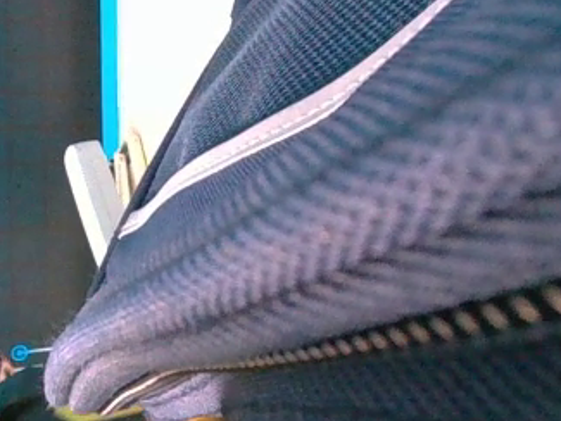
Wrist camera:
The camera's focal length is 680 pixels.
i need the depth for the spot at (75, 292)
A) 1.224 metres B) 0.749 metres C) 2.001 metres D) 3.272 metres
B
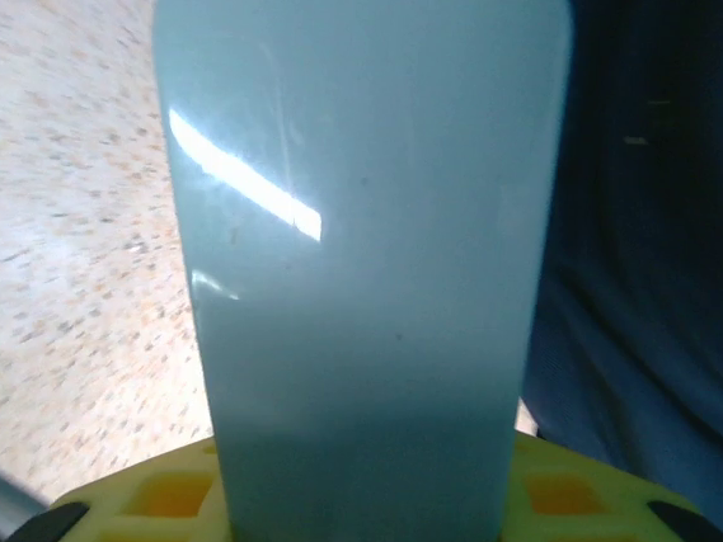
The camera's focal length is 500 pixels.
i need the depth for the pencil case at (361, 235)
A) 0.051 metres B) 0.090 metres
A
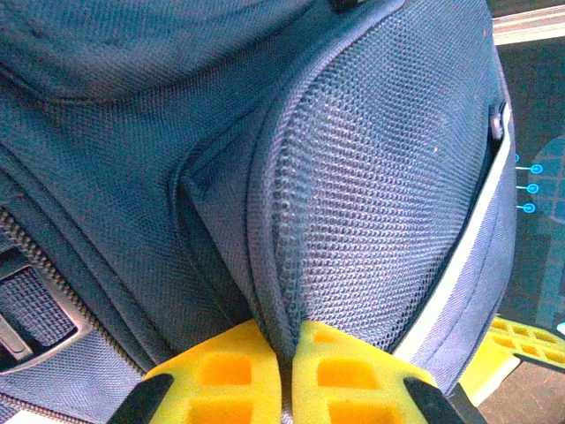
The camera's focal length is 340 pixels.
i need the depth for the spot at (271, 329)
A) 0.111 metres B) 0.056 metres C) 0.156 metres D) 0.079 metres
D
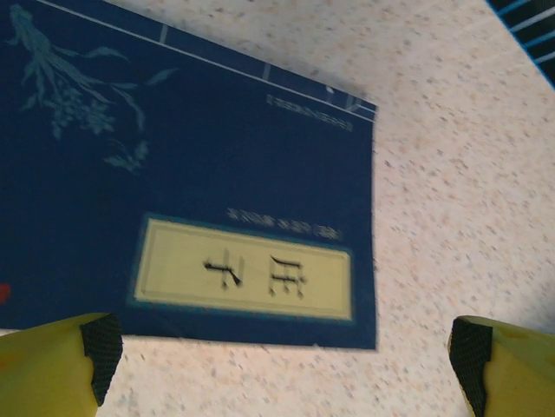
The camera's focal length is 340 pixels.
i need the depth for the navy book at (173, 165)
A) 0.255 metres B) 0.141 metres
B
